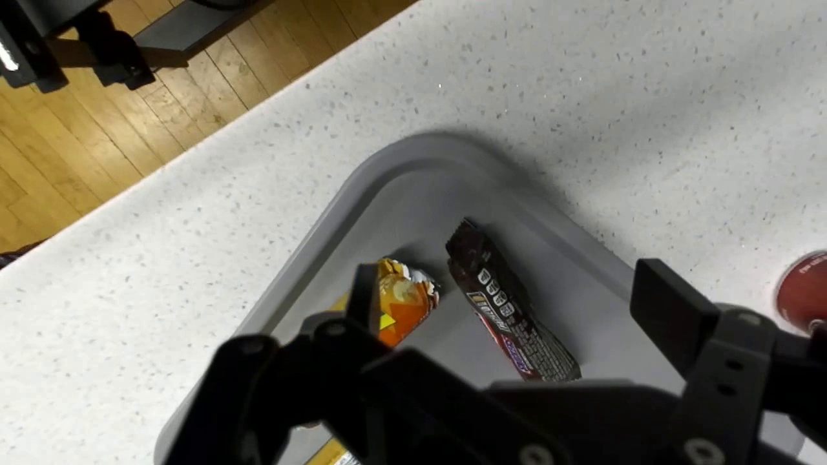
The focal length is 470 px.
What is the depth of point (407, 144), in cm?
24.7
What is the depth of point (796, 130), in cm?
29.1
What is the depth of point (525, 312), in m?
0.275
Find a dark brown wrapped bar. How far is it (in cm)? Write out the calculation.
Position in the image: (510, 316)
Edges: (484, 324), (527, 294)
Span in pixels = sqrt((527 - 484)^2 + (324 - 294)^2) = 52 px
Physical span: about 3.1 cm
Depth = focal length * physical span / span in pixels = 470 * 3.1 / 52 = 28.0 cm
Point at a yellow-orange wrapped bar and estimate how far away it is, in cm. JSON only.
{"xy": [404, 301], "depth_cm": 26.8}
